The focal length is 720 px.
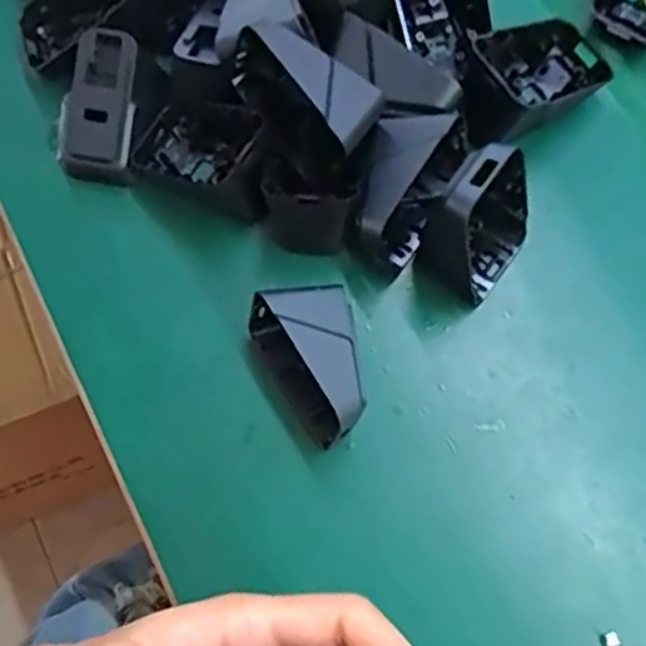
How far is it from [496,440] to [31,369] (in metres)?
0.501

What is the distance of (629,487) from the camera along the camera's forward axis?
31.0 cm

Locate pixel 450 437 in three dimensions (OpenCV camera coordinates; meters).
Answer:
(0.056, 0.052, 0.321)

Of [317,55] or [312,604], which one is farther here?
[317,55]

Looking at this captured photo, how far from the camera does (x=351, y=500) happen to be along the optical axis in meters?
0.315

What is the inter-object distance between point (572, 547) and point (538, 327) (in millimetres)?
99

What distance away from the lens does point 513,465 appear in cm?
31.6

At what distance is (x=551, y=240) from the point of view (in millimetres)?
353

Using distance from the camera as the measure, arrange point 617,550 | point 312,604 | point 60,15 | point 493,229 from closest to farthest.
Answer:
point 312,604 → point 617,550 → point 493,229 → point 60,15

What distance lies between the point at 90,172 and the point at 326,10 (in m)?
0.137

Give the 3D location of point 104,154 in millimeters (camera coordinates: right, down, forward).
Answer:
(-108, -82, 362)

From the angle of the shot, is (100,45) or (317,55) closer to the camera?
(317,55)

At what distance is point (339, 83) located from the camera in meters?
0.319

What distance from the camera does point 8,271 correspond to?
2.327 feet

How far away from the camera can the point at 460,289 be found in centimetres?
34.7

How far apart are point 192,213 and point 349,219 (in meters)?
0.083

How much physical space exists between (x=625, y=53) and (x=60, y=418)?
1.848 ft

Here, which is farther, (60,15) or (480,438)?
(60,15)

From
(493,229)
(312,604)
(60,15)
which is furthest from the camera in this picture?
(60,15)

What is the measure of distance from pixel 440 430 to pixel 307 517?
0.071 meters

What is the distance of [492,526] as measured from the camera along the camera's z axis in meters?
0.307

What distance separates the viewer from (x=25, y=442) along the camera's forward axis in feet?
2.359

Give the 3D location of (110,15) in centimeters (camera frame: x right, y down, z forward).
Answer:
(-10.3, -14.6, 36.2)
